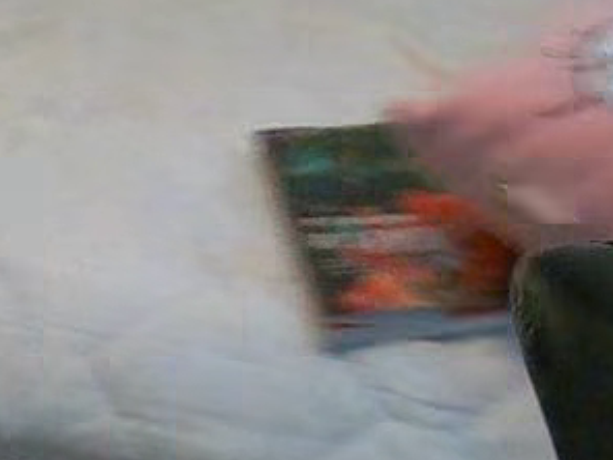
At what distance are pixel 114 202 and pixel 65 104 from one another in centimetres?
16.9

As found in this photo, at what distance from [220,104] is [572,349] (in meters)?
0.601

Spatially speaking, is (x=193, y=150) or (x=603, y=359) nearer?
(x=603, y=359)

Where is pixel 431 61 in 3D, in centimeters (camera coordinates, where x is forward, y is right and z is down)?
(76.3, 10.9, -15.1)

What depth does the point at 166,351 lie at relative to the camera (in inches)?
17.90

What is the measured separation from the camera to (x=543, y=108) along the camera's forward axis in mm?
412

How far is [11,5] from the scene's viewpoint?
883mm

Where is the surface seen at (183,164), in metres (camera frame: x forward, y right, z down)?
(0.589, -0.088, -0.046)

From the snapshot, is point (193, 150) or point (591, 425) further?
point (193, 150)

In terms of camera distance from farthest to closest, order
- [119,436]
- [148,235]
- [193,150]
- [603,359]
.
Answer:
1. [193,150]
2. [148,235]
3. [119,436]
4. [603,359]

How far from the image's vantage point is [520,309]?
106 mm

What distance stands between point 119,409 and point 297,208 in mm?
163

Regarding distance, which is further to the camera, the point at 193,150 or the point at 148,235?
the point at 193,150

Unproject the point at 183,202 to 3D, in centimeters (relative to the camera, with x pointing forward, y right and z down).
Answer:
(54.6, -8.1, -1.8)

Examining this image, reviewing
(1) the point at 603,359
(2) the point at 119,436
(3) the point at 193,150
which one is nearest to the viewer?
(1) the point at 603,359

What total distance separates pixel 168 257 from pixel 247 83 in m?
0.257

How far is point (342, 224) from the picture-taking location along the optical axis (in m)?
0.510

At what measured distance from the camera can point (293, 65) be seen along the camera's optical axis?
749mm

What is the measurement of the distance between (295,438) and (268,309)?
0.071 metres

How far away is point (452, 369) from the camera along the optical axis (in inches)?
17.65

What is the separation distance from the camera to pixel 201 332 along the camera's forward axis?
18.11 inches

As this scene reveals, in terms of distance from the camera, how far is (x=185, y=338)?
1.502ft

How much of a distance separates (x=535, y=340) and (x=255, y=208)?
0.445 m
